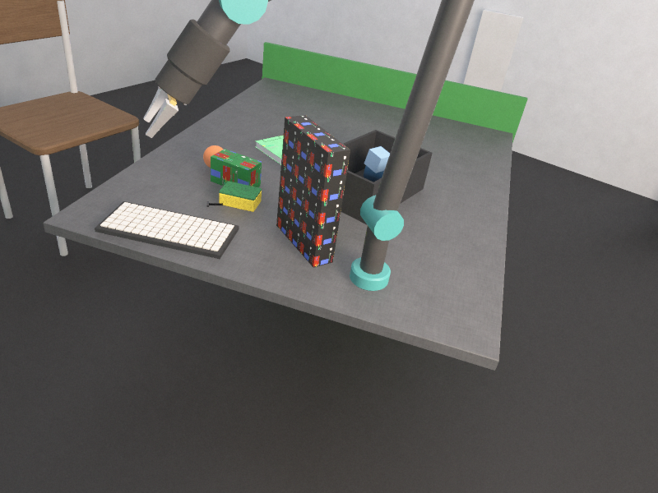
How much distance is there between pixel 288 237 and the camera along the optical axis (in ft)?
4.246

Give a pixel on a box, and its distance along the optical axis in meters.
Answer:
(311, 188), 1.142 meters

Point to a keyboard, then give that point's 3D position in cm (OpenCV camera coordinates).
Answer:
(169, 229), at (-37.3, -3.9, 124.0)

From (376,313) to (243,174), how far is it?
557mm

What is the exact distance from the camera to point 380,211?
1074 mm

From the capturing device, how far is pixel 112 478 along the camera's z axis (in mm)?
1375

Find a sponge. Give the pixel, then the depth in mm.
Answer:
(240, 195), 1359 mm

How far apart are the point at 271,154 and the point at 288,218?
436 millimetres

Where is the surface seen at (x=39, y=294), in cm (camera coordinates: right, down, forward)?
(-102.9, 17.1, 189.1)

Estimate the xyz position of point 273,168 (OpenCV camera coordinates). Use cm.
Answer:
(-16.6, -23.3, 159.0)

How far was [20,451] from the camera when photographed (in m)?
1.405

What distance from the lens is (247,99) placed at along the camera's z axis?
2038 millimetres

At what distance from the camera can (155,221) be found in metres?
1.261

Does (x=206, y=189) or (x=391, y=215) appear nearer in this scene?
(x=391, y=215)

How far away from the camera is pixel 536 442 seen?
162.9cm

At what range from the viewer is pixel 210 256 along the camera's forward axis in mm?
1198

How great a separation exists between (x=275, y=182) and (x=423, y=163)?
1.398 feet

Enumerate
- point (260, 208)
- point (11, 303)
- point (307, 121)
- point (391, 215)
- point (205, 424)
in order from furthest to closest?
1. point (11, 303)
2. point (205, 424)
3. point (260, 208)
4. point (307, 121)
5. point (391, 215)

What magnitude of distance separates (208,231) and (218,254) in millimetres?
90

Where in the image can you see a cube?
(377,158)

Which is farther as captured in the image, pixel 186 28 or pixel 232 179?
pixel 232 179
